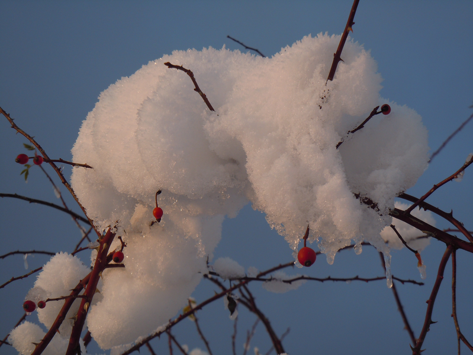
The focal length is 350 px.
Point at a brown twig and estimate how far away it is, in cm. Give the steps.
Location: (432, 300)
Edge pixels: (415, 354), (450, 245)
Span in the image = √((450 - 415)² + (354 - 245)²) = 114 px
Physical span ≈ 7.8 cm
Depth = focal length · physical span / span in the image = 350 · 7.8 / 114 = 23.9 cm
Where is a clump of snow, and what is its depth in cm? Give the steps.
Location: (232, 167)
Edge pixels: (40, 283), (392, 102)
Span in the image = √((392 - 40)² + (283 - 102)²) = 396 px
Physical span ≈ 25.0 cm
Depth = focal length · physical span / span in the image = 350 · 25.0 / 396 = 22.1 cm
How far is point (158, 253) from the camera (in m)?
0.294
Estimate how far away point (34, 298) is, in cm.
30.1
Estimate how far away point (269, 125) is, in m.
0.208
